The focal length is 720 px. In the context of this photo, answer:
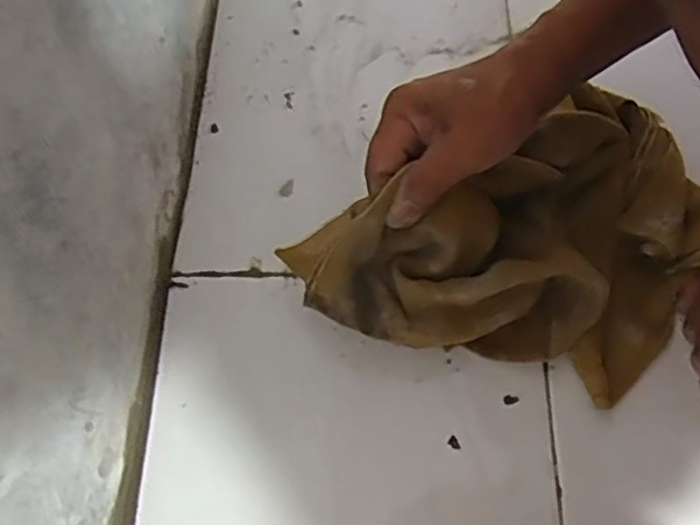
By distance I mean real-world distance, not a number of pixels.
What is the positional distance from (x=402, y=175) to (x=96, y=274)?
170 mm

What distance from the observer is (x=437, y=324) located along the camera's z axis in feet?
1.42

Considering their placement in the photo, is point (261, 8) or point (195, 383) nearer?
point (195, 383)

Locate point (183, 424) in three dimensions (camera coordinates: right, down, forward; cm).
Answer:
(-10.1, 10.0, 45.8)

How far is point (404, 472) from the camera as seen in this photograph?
438 millimetres

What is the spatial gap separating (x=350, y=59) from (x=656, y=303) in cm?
31.1

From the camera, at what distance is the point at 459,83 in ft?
1.31

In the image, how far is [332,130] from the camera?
0.56 meters

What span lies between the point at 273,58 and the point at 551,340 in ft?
1.06

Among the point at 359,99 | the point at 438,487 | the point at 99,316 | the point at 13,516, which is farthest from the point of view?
the point at 359,99

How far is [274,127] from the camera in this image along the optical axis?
0.56 m

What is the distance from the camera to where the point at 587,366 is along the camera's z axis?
0.43 m

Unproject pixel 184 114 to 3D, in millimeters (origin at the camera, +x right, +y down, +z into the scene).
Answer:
(-117, -106, 530)

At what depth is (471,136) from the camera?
0.39 meters

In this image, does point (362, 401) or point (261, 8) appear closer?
point (362, 401)

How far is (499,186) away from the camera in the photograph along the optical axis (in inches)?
17.81

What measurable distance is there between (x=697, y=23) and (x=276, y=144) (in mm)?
360

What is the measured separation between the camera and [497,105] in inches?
15.49

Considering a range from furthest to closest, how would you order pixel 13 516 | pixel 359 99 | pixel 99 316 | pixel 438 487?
pixel 359 99, pixel 438 487, pixel 99 316, pixel 13 516

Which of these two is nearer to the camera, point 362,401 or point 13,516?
point 13,516

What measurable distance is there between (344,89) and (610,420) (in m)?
0.32

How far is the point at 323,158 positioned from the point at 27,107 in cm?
26.0

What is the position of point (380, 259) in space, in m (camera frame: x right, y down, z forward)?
(0.019, -0.002, 0.433)
